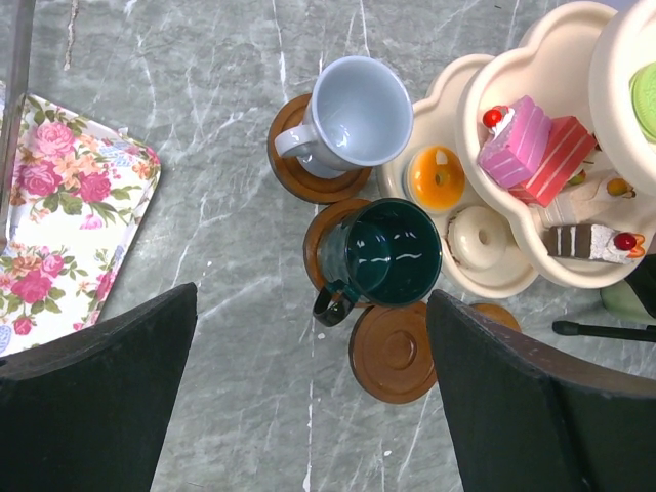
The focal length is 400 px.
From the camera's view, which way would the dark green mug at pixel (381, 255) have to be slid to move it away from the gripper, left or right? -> right
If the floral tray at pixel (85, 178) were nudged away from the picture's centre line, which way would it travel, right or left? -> left
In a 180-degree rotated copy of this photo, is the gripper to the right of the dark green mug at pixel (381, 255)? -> yes
